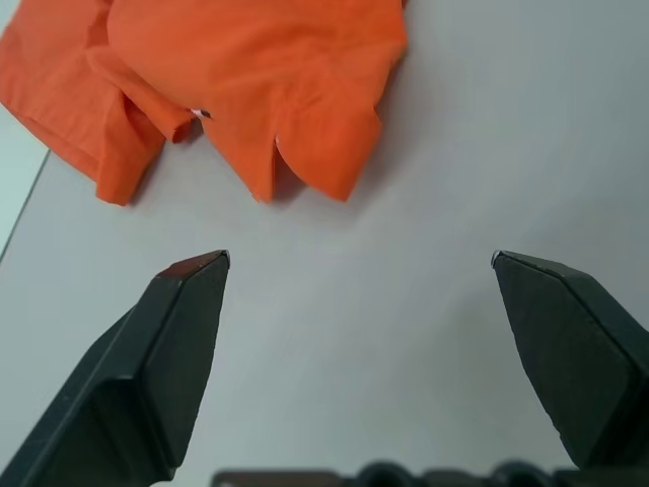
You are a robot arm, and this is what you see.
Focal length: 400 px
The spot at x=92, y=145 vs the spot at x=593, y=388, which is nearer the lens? The spot at x=593, y=388.
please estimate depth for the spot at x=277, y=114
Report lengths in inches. Around 6.5 inches.
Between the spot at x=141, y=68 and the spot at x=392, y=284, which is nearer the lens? The spot at x=392, y=284.
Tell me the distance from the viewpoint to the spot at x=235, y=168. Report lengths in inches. Around 7.3 inches.
